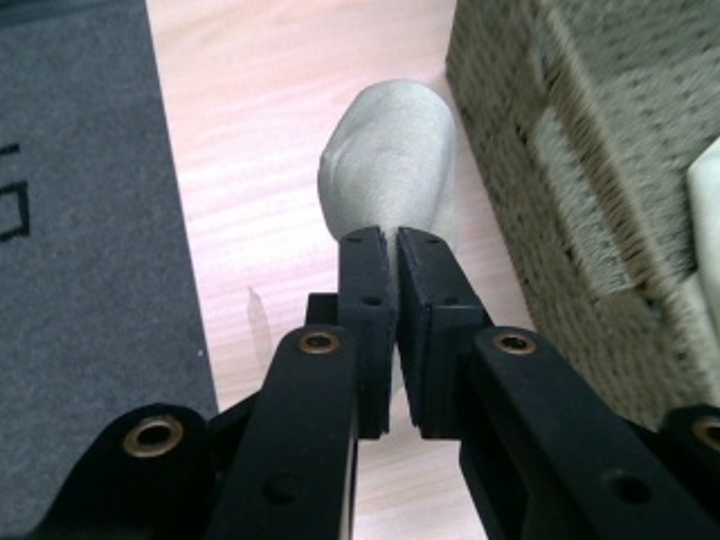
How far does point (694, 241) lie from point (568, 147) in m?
0.137

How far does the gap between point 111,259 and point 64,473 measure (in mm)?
399

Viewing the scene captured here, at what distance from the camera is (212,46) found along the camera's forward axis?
12.45 inches

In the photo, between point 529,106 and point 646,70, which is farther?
point 646,70

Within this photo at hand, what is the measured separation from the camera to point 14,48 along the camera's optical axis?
3.573 feet

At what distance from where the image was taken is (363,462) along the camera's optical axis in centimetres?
25.2

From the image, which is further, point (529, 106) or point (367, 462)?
point (367, 462)

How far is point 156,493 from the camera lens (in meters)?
0.052

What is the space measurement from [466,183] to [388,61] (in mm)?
95

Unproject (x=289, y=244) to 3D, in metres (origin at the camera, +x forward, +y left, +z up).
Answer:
(0.283, 0.041, 0.015)

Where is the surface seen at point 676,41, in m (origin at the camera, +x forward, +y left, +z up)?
(0.300, -0.195, 0.141)

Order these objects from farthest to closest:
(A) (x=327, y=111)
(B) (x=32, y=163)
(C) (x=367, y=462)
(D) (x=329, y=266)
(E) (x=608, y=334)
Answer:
(B) (x=32, y=163)
(A) (x=327, y=111)
(D) (x=329, y=266)
(C) (x=367, y=462)
(E) (x=608, y=334)

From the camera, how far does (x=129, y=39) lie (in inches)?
42.79

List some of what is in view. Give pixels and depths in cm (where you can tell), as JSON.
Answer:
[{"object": "sock", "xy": [390, 169]}, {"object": "basket wall", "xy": [601, 190], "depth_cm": 17.1}]

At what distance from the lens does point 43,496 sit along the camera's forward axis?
856 millimetres

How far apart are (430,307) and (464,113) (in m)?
0.232

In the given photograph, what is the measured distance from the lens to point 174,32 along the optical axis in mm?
320

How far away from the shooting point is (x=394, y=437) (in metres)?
0.256
